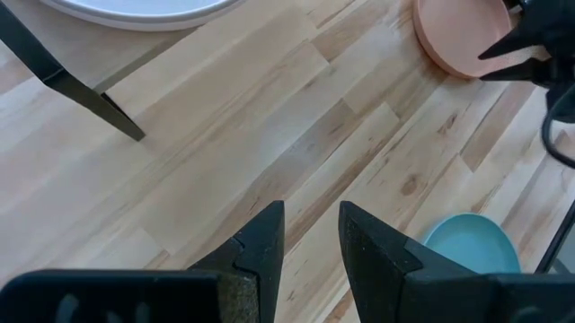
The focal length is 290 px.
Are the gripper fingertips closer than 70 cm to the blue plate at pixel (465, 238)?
Yep

